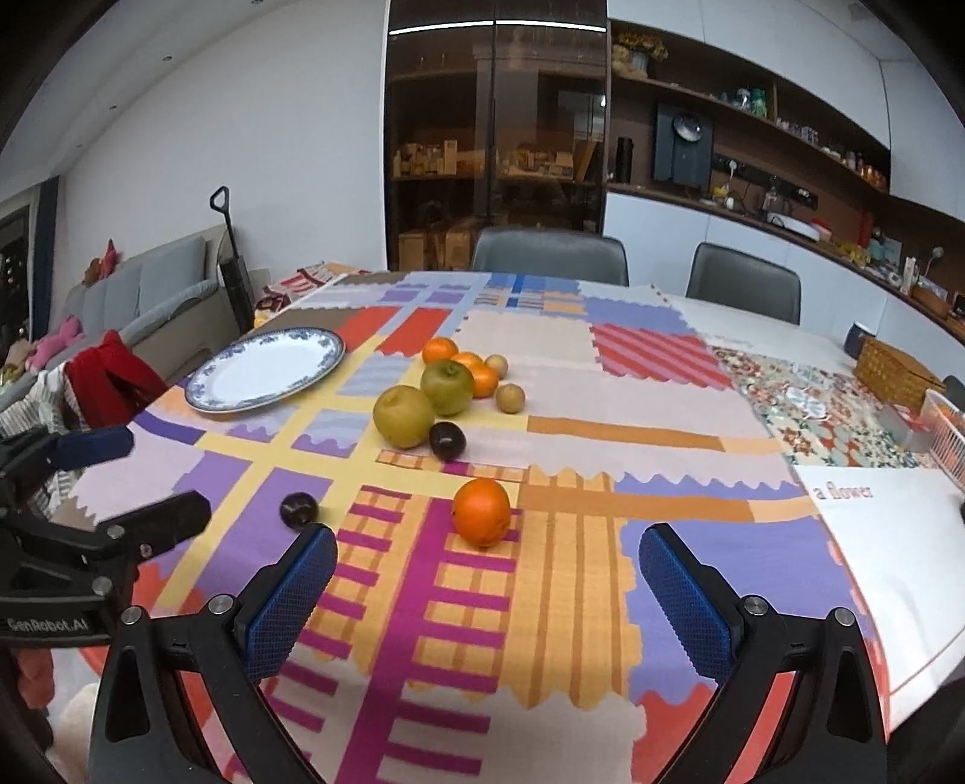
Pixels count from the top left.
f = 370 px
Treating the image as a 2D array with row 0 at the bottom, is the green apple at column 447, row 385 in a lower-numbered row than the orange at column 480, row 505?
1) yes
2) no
2
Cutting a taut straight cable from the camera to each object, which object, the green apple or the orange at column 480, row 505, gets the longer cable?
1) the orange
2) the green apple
2
